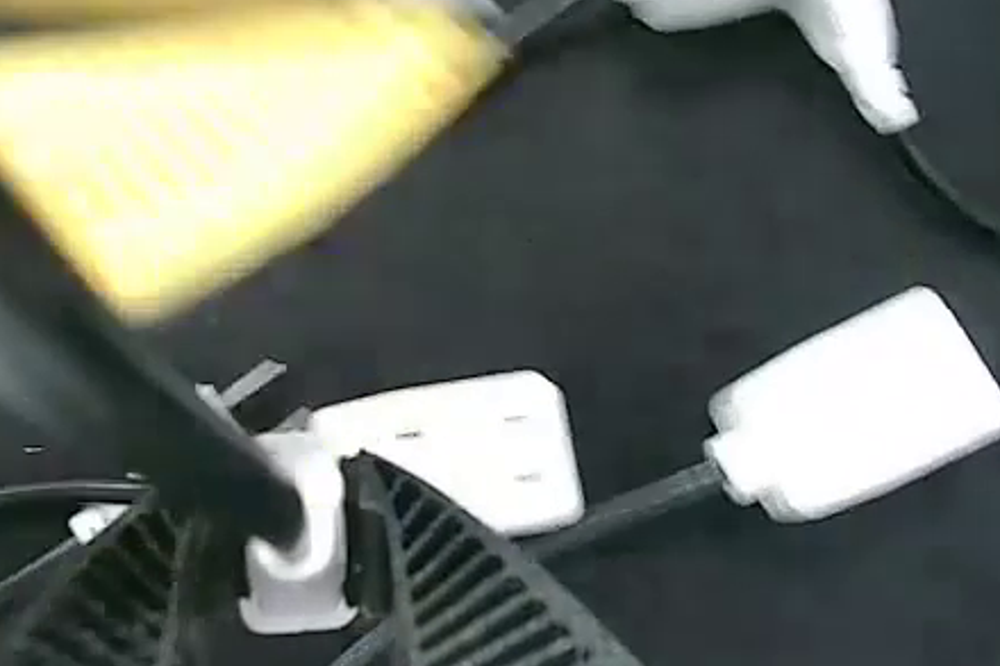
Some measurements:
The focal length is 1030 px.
**What's the span of the small white plug located at x=889, y=396 along its longest direction? Answer in cm.**
About 5.5 centimeters, I think.

**Determine whether the small white plug located at x=889, y=396 is wider than 6.7 centimeters. Write 1 for yes and 0 for no.**
0

